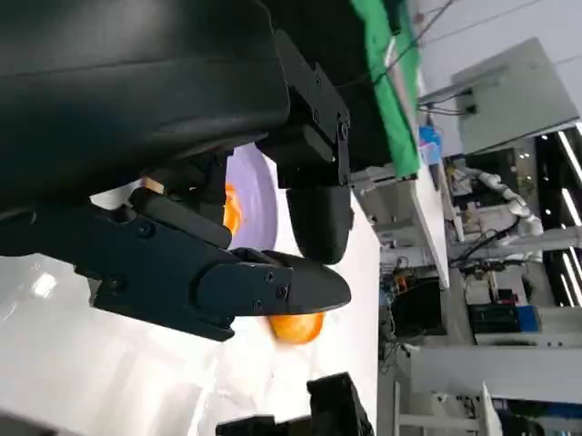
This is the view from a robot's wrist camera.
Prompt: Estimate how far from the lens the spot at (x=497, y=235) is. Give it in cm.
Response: About 217.2 centimeters

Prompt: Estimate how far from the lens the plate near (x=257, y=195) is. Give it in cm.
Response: About 43.4 centimeters

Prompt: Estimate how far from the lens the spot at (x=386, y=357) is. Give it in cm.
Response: About 270.5 centimeters

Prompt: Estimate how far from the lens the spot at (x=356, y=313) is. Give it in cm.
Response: About 67.9 centimeters

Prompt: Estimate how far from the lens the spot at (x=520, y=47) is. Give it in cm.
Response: About 133.8 centimeters

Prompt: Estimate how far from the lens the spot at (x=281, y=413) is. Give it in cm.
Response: About 41.0 centimeters

